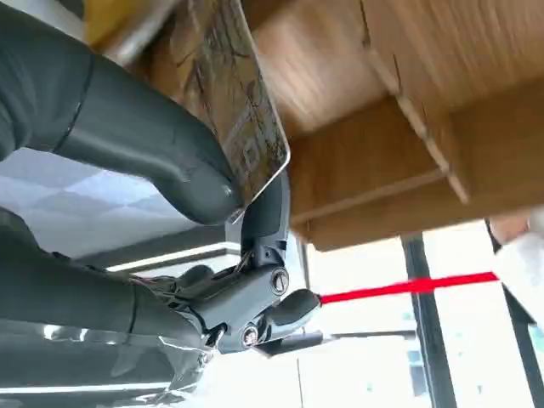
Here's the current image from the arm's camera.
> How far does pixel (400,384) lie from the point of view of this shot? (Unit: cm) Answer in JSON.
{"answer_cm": 338.2}
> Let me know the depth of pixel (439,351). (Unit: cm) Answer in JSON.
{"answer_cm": 310.7}
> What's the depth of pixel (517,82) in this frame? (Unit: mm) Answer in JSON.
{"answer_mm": 206}
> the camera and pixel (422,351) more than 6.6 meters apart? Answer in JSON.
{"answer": false}
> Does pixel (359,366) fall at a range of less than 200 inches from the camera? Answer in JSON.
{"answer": true}
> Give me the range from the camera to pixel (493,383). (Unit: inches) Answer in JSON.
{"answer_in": 116.4}
